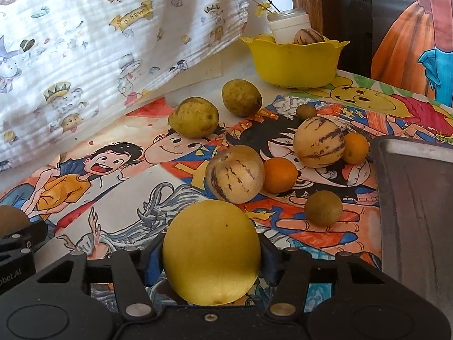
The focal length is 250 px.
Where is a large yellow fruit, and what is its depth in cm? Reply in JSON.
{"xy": [211, 246], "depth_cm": 10.1}
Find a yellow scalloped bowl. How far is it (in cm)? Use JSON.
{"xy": [286, 64], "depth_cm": 38.6}
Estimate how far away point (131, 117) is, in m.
0.36
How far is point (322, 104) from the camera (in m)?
0.34
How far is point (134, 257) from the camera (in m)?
0.10
